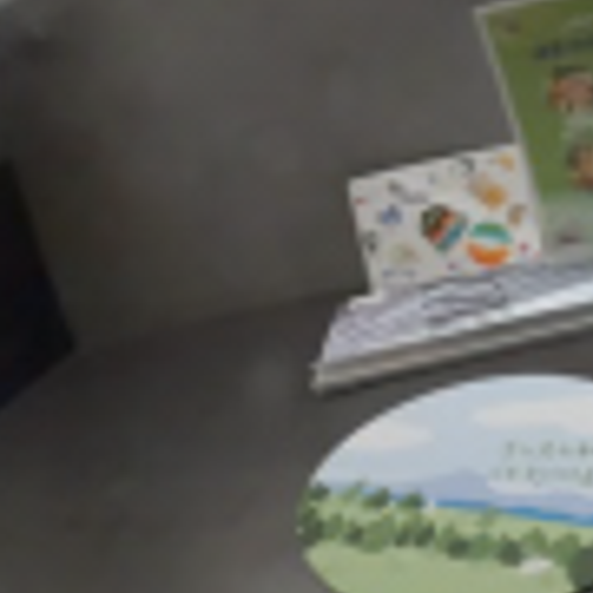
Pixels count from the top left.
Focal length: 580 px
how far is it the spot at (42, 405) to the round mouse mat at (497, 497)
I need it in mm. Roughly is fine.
792 mm
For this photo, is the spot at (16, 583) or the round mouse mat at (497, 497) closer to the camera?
the round mouse mat at (497, 497)
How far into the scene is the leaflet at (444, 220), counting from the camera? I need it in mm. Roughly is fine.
679 mm
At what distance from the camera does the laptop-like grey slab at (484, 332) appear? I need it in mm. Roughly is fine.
454 mm
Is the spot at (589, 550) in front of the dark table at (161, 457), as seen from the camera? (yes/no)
yes
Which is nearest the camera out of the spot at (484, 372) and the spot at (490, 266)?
the spot at (484, 372)
